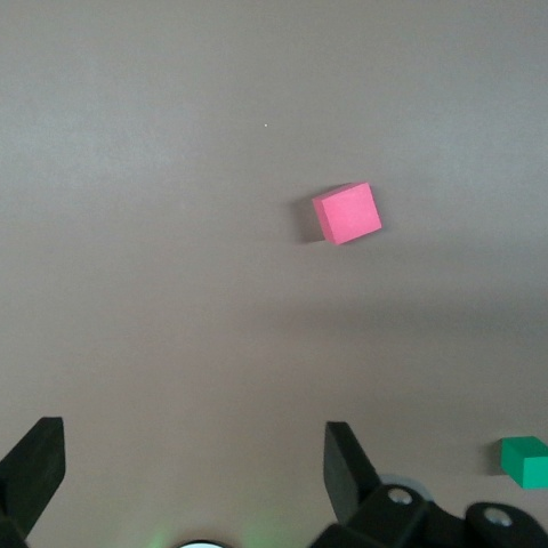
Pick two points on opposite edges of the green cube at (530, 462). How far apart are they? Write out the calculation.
Physical size ~ 7.2 cm
Edge pixels: (530, 436), (530, 488)
Apparent size = 488 - 436 = 52 px
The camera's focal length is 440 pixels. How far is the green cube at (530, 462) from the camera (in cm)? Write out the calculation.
Distance = focal length * physical size / apparent size = 440 * 7.2 / 52 = 60.9 cm
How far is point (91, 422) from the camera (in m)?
0.659
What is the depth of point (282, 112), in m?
0.568
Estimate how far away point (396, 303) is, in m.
0.617
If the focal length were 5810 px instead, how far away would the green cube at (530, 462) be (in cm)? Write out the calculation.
Distance = focal length * physical size / apparent size = 5810 * 7.2 / 52 = 804.5 cm
